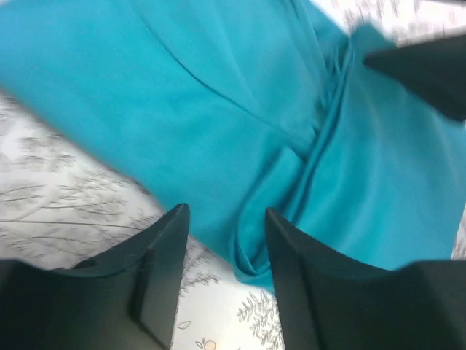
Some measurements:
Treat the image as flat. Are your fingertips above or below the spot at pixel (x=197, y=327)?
The fingertips appear above the spot at pixel (x=197, y=327) in the image.
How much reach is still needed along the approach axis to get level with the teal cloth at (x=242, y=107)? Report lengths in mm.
The teal cloth at (x=242, y=107) is 83mm ahead.
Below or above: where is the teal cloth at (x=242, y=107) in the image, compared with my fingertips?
In the image, the teal cloth at (x=242, y=107) is above the fingertips.
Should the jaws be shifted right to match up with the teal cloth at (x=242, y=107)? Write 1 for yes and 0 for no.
1
